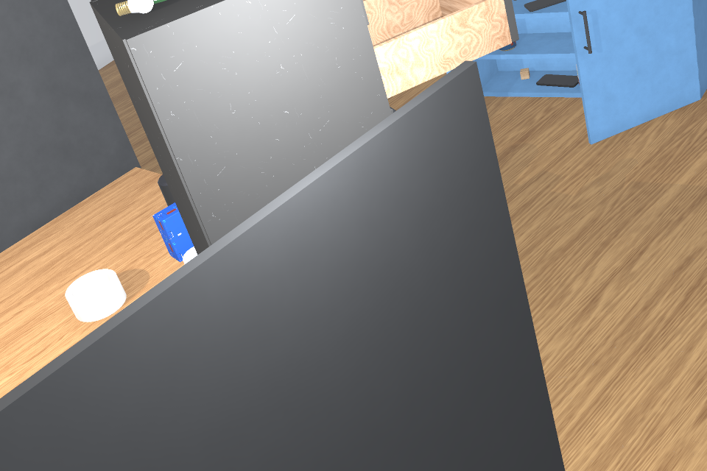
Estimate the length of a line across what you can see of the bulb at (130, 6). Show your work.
Real size ≈ 4.9 cm
Edges: (115, 9), (152, 4)
Size in the image = √((152 − 115)² + (9 − 4)²) = 37 px
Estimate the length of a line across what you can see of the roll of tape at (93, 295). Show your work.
Real size ≈ 9.8 cm
Edges: (71, 307), (120, 283)
Size in the image = √((120 − 71)² + (307 − 283)²) = 55 px
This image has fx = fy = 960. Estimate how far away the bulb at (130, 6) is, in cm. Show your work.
Depth = focal length × real size / size in the image = 960 × 4.9 / 37 = 127.1 cm
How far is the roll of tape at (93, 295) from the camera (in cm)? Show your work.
Depth = focal length × real size / size in the image = 960 × 9.8 / 55 = 171.1 cm
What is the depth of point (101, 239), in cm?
205.7
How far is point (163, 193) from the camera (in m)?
1.933
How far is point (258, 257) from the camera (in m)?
1.151
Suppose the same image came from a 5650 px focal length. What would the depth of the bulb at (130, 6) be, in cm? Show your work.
Depth = focal length × real size / size in the image = 5650 × 4.9 / 37 = 748.2 cm
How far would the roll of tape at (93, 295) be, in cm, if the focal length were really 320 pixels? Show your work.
Depth = focal length × real size / size in the image = 320 × 9.8 / 55 = 57.0 cm
